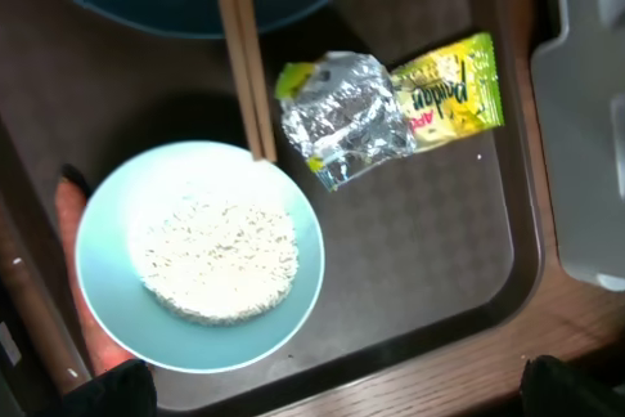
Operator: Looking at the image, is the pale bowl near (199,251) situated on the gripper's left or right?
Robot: For the pale bowl near (199,251), it's left.
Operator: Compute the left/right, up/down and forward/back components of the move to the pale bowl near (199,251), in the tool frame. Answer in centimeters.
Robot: Measured from the fingertips in gripper coordinates, the pale bowl near (199,251) lies 7.7 centimeters to the left, 4.2 centimeters down and 13.8 centimeters forward.
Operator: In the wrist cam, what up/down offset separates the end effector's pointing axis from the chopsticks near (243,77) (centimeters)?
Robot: I'd say 5.3 centimeters up.
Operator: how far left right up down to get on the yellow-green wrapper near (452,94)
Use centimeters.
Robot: 7.1 centimeters to the right and 3.6 centimeters up to line up with the yellow-green wrapper near (452,94).
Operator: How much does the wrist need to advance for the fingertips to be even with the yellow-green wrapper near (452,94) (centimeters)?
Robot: 19.6 centimeters in the pointing direction.
